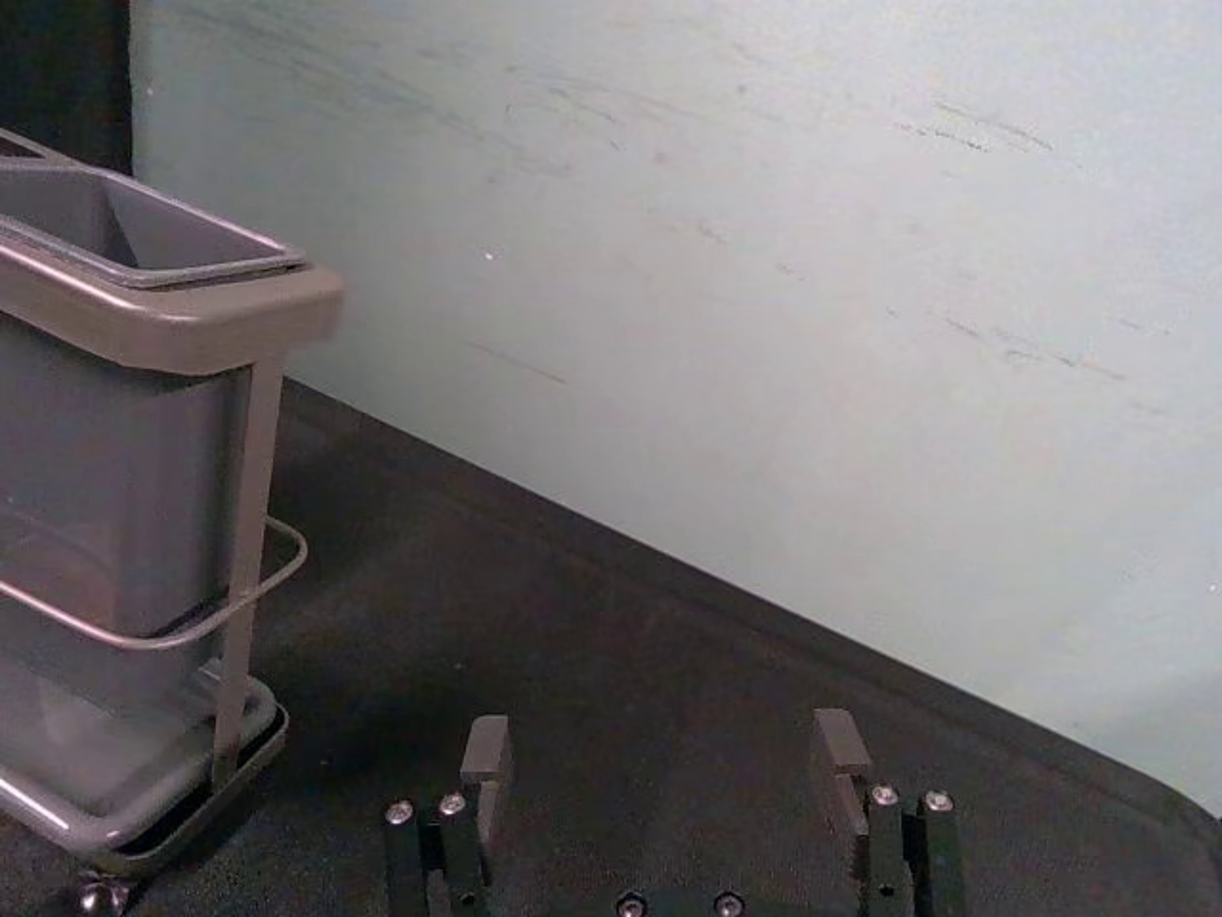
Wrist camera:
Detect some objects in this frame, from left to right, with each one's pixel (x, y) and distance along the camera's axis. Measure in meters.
gray plastic bin: [134, 318], 0.127 m
gray metal rolling cart: [146, 337], 0.129 m

